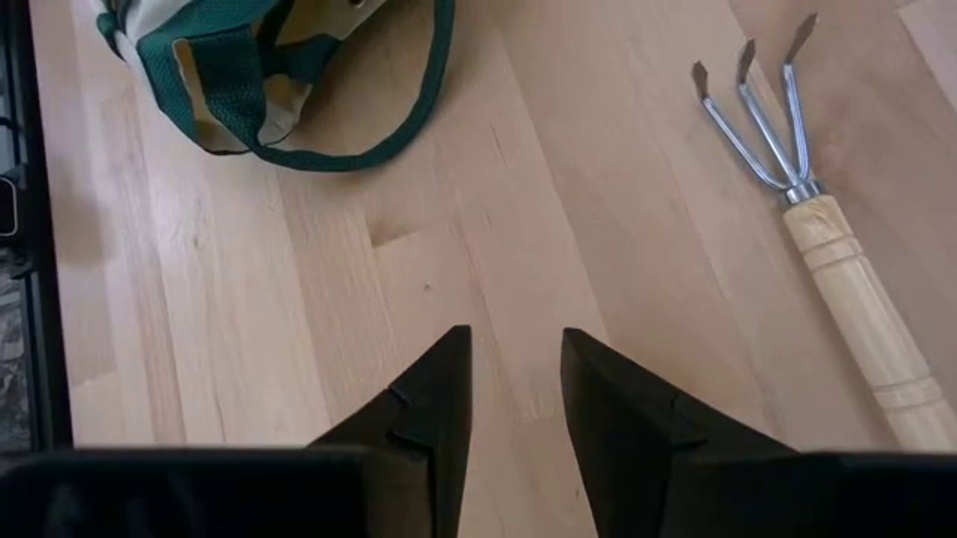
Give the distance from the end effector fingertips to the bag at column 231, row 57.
approximately 17.7cm
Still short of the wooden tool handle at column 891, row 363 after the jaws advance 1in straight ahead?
yes
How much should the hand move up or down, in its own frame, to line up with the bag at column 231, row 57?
up 6.7cm
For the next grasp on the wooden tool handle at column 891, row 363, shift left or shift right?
right
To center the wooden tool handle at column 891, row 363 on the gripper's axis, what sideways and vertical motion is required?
right 13.1cm, down 3.3cm
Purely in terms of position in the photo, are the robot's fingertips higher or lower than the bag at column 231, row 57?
lower
